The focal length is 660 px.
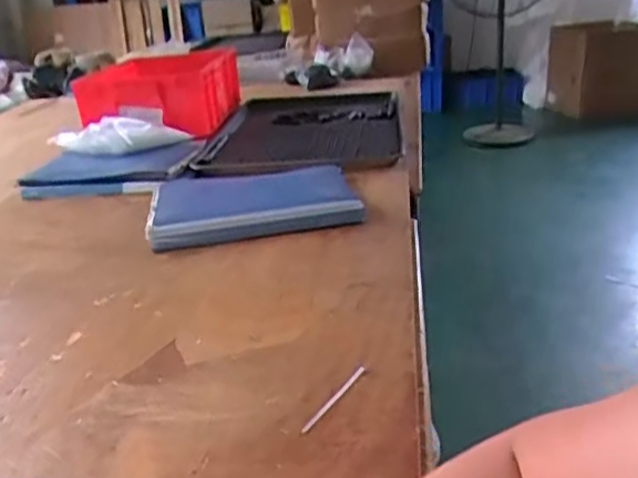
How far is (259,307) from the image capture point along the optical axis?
2.467 feet

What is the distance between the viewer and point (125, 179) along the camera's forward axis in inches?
47.00

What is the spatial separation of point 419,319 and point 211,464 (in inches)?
11.04

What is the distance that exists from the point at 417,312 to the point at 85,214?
596 millimetres

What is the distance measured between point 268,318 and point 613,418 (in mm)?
461

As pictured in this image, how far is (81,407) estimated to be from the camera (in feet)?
2.005

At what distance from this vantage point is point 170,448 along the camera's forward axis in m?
0.557

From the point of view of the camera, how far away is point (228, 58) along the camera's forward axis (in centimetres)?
162.3

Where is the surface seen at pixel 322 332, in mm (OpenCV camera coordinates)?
(4, 98, 697)

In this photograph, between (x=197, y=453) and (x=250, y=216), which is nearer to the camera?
(x=197, y=453)

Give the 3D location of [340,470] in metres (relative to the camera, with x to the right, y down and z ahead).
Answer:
(0.017, 0.180, 0.515)

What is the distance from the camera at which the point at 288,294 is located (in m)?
0.773

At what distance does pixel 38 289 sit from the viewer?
833 mm

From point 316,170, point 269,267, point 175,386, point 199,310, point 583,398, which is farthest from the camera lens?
point 583,398

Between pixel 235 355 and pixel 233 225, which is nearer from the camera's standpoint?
pixel 235 355

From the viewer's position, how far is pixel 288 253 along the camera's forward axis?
2.823 feet

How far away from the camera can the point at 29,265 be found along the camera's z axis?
0.898m

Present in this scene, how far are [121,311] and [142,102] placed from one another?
74.9cm

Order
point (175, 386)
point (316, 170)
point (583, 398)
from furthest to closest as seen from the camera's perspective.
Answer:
point (583, 398), point (316, 170), point (175, 386)

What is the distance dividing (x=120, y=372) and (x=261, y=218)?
1.207ft

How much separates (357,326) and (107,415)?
262 millimetres

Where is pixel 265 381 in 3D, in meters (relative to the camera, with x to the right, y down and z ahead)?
(-0.051, 0.135, 0.629)

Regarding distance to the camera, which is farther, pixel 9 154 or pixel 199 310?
pixel 9 154
